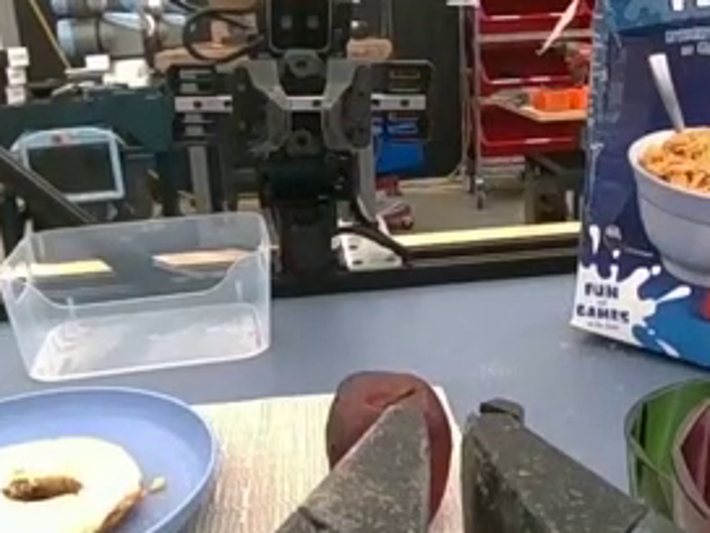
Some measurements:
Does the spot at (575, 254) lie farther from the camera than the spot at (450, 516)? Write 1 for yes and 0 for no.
1
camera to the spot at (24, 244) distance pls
0.697 m.
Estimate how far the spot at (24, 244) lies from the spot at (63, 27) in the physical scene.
2.225 m.
